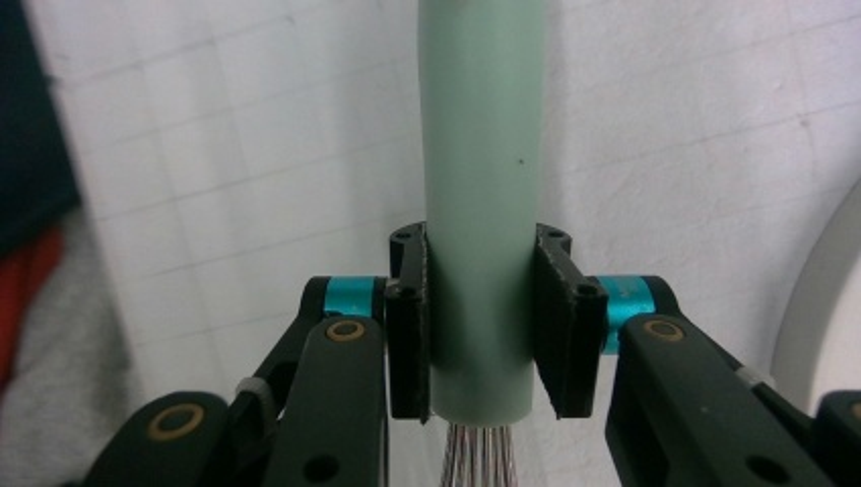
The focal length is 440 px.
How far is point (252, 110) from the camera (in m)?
0.122
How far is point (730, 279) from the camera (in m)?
0.111
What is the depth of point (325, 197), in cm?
12.1
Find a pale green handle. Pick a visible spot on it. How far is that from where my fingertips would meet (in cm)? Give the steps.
Where the fingertips would meet: at (465, 268), depth ≈ 11.2 cm
Pale green handle: at (480, 35), depth ≈ 7.0 cm
Ahead = object depth - fingertip depth = 7.0 - 11.2 = -4.2 cm
Right of the fingertips ≈ -0.1 cm
Down from the fingertips ≈ -4.0 cm
Straight-line distance = √(ahead² + right² + down²) = √((-4.2)² + (-0.1)² + (-4.0)²) = 5.8 cm
